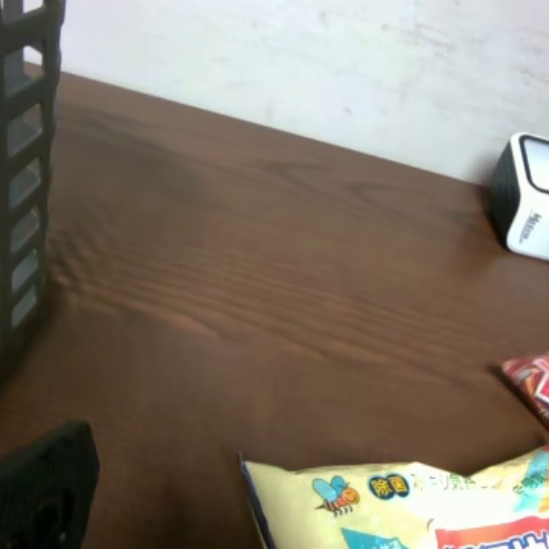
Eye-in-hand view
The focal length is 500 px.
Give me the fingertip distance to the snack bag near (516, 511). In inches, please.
6.9 inches

